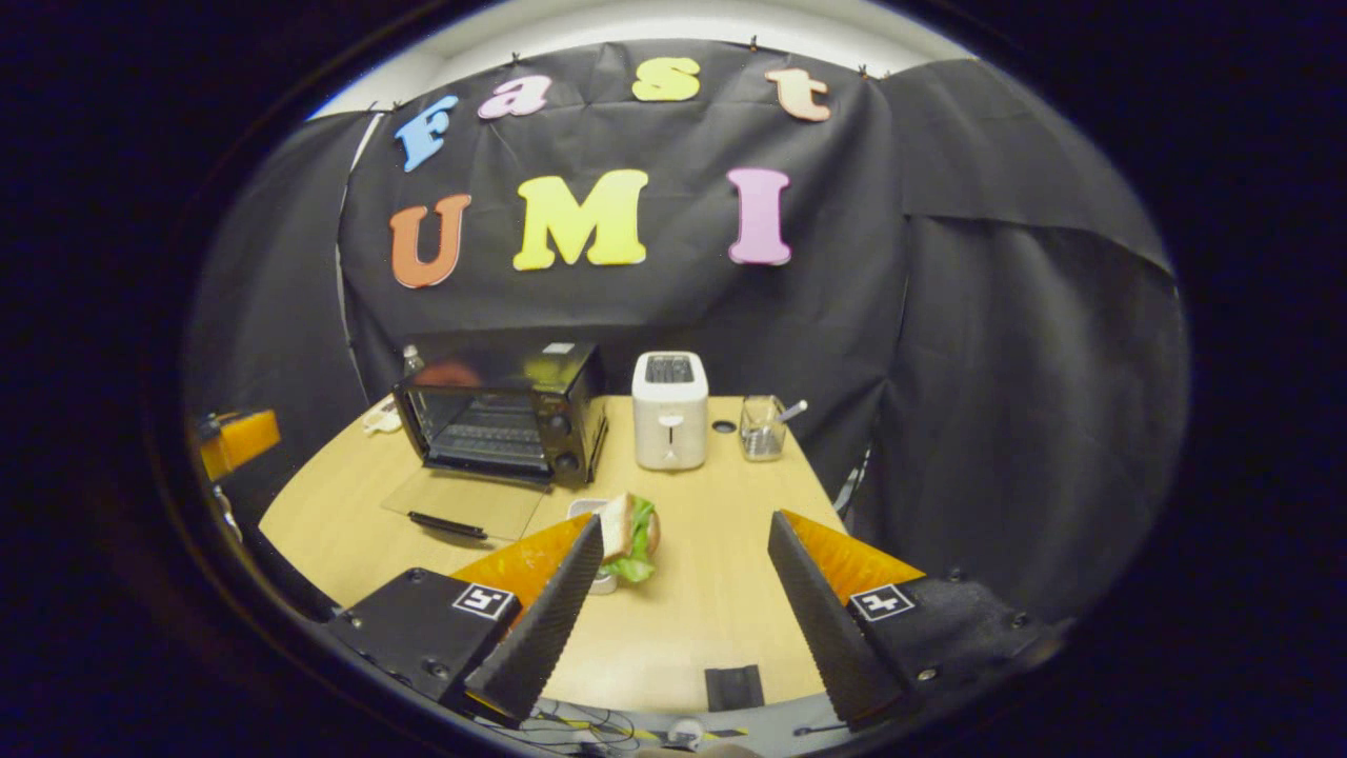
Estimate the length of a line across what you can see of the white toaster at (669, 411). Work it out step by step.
Physical size: about 11.6 cm
Endpoints: (634, 411), (707, 411)
Size in the image = 707 - 634 = 73 px
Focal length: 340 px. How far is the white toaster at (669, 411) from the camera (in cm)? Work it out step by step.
Distance from the camera = focal length * physical size / size in the image = 340 * 11.6 / 73 = 54.0 cm
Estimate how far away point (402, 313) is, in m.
0.750
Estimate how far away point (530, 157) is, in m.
0.638
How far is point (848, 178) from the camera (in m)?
0.653
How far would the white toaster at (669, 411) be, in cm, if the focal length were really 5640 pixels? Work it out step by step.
Distance from the camera = focal length * physical size / size in the image = 5640 * 11.6 / 73 = 896.2 cm
